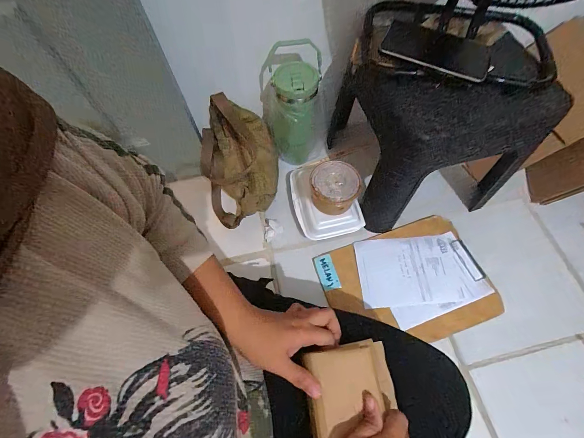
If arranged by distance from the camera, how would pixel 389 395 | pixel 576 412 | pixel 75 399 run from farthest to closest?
pixel 576 412
pixel 389 395
pixel 75 399

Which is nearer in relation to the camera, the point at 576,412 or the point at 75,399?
the point at 75,399

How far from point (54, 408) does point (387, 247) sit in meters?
0.59

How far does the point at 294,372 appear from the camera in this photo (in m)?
0.30

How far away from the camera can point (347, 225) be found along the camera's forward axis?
0.60 metres

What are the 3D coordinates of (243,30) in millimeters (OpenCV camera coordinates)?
(-99, -383, 570)

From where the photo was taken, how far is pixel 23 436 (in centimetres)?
12.0

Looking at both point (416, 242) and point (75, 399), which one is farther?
point (416, 242)

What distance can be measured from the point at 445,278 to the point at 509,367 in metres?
0.19

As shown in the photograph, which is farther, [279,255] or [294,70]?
[279,255]

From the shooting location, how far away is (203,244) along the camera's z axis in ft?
1.11

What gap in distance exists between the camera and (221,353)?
21.1 cm

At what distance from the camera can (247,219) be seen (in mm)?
661

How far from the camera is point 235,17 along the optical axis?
52.2cm

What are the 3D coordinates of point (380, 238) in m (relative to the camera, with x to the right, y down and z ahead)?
(0.201, 0.045, 0.630)

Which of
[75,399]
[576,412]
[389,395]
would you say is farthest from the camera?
[576,412]

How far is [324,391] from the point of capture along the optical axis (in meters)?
0.30

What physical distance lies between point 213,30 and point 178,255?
50.3 cm

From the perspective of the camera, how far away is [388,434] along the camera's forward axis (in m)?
0.26

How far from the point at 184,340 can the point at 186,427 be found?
0.160 ft

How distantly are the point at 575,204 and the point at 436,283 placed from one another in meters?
0.40

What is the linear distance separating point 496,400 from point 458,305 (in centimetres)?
17.3

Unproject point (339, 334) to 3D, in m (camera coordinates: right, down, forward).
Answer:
(0.057, 0.139, 0.336)
